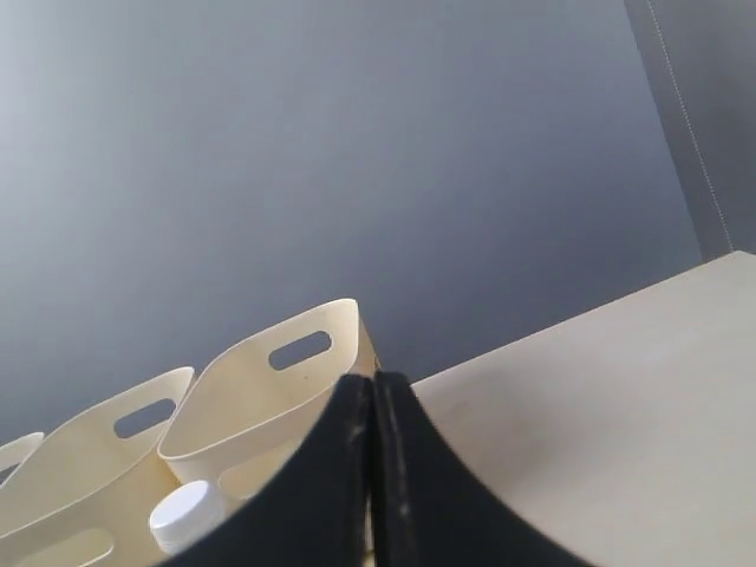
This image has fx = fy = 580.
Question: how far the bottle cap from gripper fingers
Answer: 10.2 inches

